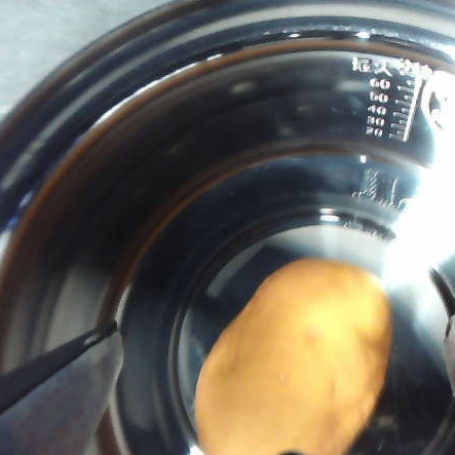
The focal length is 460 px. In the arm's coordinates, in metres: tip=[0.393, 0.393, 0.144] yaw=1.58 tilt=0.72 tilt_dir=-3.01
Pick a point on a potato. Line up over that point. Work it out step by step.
Potato: pixel (297, 359)
Going straight down, the gripper lands at: (288, 341)
Error right in the image ≈ 0.003 m
Error up in the image ≈ -0.006 m
Image right, in the arm's axes = (cos(yaw), sin(yaw)) = (cos(1.58), sin(1.58)) = (-0.009, 1.000)
Image up, in the arm's axes = (-sin(yaw), cos(yaw)) = (-1.000, -0.009)
Move = error right · image right + error up · image up = 0.003 · (-0.009, 1.000) + (-0.006) · (-1.000, -0.009) = (0.006, 0.003) m
New position = tip + move = (0.393, 0.393) + (0.006, 0.003) = (0.399, 0.396) m
Length of the move = √(0.006² + 0.003²) = 0.007 m
Lined up already (within 0.02 m)? 0.007 < 0.02, so yes
